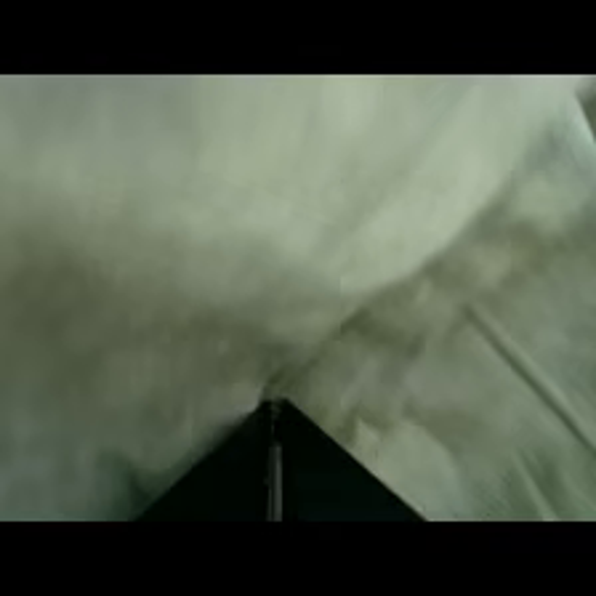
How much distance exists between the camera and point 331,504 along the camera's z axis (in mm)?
108

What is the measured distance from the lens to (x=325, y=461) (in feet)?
0.410

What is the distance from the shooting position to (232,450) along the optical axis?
0.130m

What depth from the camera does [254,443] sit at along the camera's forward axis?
0.135 meters
